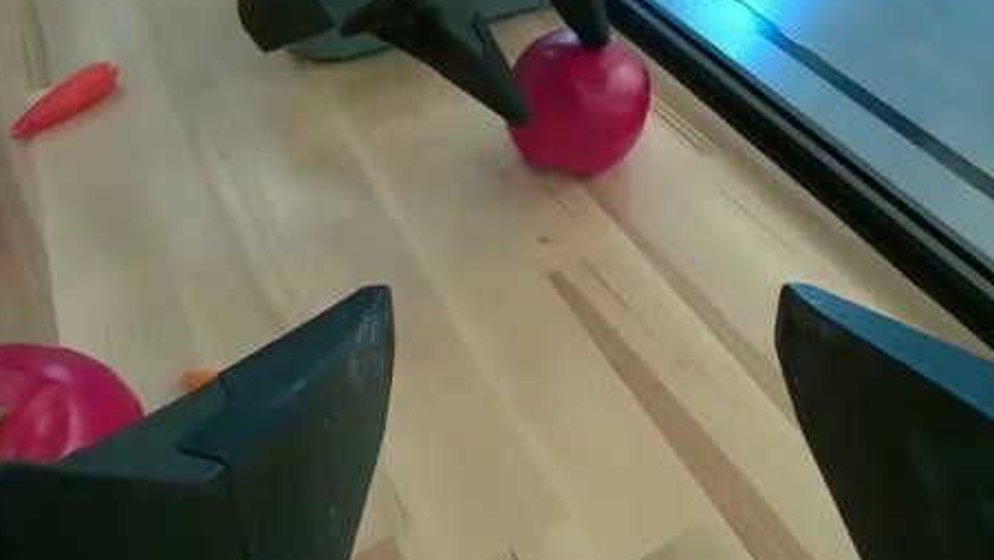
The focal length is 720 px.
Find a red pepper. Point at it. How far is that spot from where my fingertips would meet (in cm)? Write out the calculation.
Where the fingertips would meet: at (600, 316), depth ≈ 10.9 cm
Red pepper: at (89, 84), depth ≈ 35.7 cm
Ahead = object depth − fingertip depth = 35.7 − 10.9 = 24.8 cm
Right of the fingertips ≈ -23.3 cm
Down from the fingertips ≈ -7.4 cm
Straight-line distance = √(ahead² + right² + down²) = √(24.8² + (-23.3)² + (-7.4)²) = 34.8 cm
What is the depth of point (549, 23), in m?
0.443
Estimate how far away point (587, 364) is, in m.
0.270
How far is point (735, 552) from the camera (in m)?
0.224
